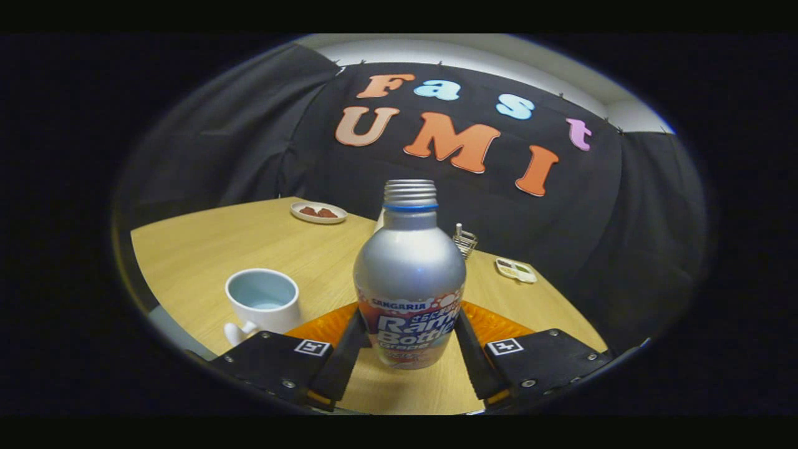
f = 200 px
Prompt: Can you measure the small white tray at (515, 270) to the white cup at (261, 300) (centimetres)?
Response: 77

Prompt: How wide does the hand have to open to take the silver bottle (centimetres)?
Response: 6

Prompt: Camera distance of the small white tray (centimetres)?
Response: 66

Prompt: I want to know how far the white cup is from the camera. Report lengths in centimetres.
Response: 17

